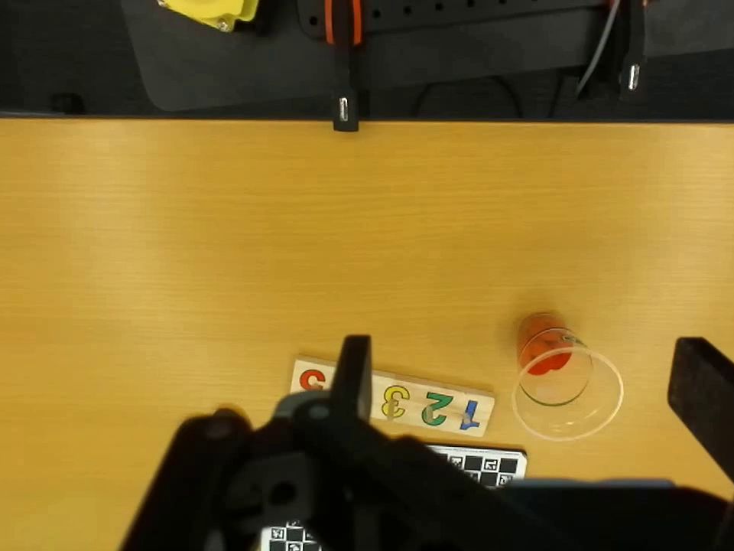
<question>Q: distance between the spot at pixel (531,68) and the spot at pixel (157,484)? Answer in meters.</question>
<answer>Straight-line distance, the spot at pixel (531,68) to the spot at pixel (157,484): 0.485 m.</answer>
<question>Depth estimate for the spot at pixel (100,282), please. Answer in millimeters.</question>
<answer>The spot at pixel (100,282) is at a depth of 590 mm.</answer>
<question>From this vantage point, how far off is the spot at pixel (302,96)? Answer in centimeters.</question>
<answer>The camera is separated from the spot at pixel (302,96) by 51.7 cm.</answer>
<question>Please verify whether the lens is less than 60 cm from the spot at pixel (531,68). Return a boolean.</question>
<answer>True</answer>
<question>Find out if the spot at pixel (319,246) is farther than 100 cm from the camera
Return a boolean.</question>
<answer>False</answer>
